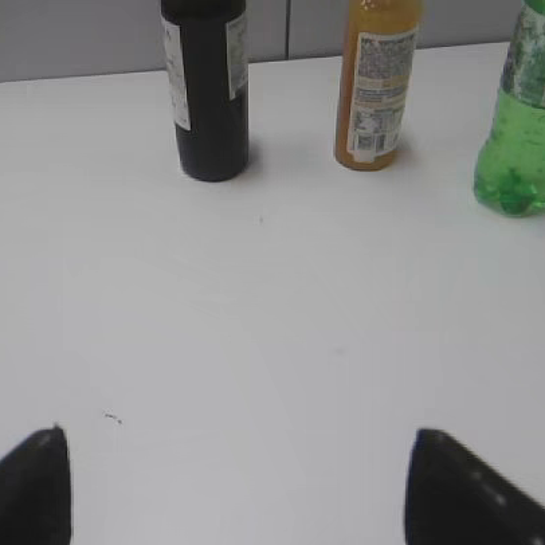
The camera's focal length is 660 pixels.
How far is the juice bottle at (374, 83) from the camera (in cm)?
48.0
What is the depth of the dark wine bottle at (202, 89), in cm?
49.3
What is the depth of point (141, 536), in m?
0.339
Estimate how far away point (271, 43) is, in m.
0.657
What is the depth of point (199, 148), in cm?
52.1
